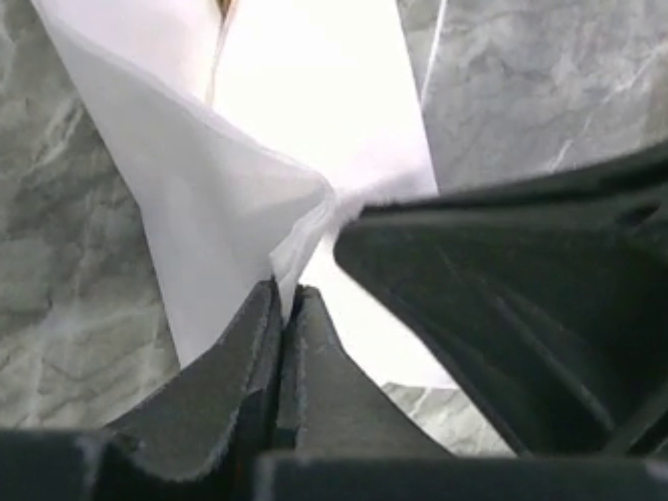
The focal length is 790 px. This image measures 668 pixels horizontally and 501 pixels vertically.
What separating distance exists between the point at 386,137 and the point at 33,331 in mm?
110

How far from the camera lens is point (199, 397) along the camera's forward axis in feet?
0.300

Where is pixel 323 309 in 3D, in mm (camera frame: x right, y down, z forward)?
(-2, 10, 130)

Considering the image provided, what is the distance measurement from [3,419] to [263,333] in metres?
0.101

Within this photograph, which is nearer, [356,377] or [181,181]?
[356,377]

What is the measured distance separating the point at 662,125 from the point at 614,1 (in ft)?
0.231

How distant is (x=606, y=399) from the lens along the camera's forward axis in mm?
162

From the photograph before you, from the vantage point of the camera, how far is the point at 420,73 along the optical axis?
0.243m

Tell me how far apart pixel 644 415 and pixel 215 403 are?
95mm

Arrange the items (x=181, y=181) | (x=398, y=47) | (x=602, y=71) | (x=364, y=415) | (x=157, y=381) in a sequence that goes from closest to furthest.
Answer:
(x=364, y=415) < (x=181, y=181) < (x=157, y=381) < (x=398, y=47) < (x=602, y=71)

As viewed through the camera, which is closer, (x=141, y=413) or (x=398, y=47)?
(x=141, y=413)

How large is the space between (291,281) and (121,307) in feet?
0.238

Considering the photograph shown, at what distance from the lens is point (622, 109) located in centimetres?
32.0

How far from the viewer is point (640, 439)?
150 millimetres

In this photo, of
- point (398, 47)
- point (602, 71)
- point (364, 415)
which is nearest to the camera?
point (364, 415)

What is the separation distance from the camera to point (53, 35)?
0.169m

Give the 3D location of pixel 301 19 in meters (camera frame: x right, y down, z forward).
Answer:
(-0.009, -0.062, 0.206)

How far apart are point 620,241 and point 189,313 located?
103mm

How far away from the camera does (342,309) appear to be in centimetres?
24.0

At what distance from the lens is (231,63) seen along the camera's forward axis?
0.643 feet

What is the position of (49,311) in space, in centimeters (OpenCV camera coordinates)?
(-6.7, 1.4, 18.5)

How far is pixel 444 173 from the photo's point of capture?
0.856 feet

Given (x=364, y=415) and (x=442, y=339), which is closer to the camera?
(x=364, y=415)
